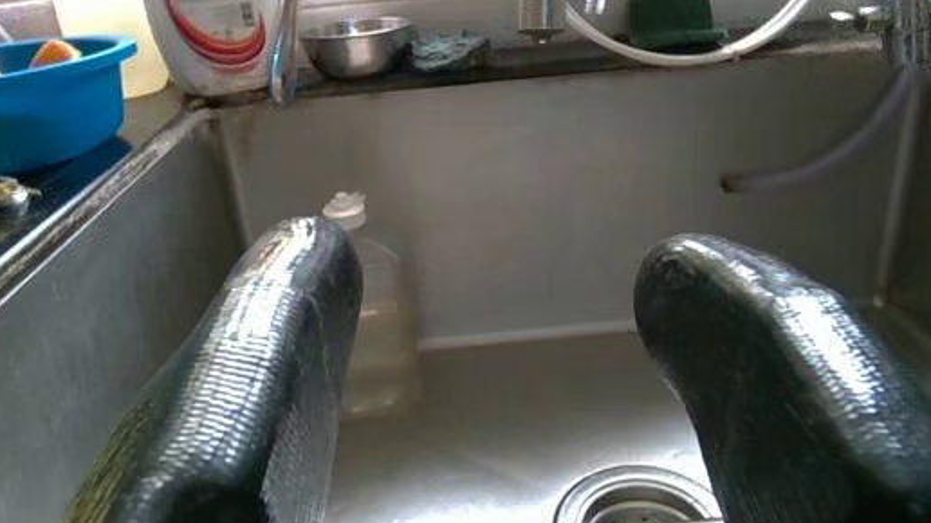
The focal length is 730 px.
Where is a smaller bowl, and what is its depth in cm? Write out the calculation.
Location: (368, 45)
Edges: (306, 54), (410, 43)
Size in pixels = √((410 - 306)² + (54 - 43)²) = 105 px
True size ≈ 7.6 cm
Depth = focal length × true size / size in pixels = 730 × 7.6 / 105 = 52.8 cm
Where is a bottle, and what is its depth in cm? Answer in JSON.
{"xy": [385, 383], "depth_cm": 53.3}
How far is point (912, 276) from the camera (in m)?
0.555
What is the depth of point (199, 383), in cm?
6.0
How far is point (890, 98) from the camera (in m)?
0.532
